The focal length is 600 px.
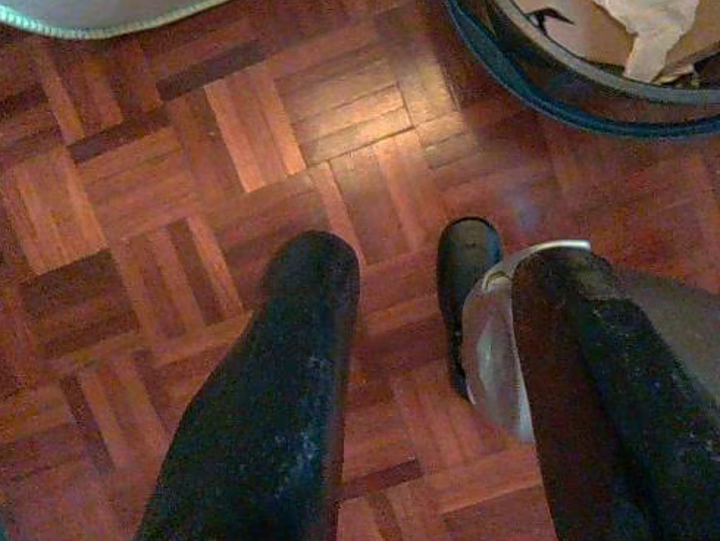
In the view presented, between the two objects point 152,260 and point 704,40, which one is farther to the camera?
point 152,260

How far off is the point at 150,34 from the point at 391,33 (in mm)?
258

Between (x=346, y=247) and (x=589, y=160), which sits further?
(x=589, y=160)

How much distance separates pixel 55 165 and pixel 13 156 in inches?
1.93

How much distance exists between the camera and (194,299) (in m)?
0.664

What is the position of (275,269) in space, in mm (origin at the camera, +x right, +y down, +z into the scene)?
(-13, 0, 92)

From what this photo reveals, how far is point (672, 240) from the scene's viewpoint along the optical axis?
1.941 ft

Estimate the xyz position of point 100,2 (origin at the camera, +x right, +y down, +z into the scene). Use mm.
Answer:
(-235, -243, 532)

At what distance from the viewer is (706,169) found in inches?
22.71

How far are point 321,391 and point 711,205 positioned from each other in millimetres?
639

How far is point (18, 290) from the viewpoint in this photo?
689mm

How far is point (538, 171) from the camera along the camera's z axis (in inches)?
23.52

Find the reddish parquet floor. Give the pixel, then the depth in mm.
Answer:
[143, 181], 650 mm

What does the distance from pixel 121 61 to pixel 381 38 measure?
0.280 metres

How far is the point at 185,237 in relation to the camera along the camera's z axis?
65.5 cm

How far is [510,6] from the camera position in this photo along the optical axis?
0.313m

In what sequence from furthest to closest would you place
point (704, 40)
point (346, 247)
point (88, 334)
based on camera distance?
point (88, 334)
point (704, 40)
point (346, 247)

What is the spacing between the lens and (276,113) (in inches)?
24.46
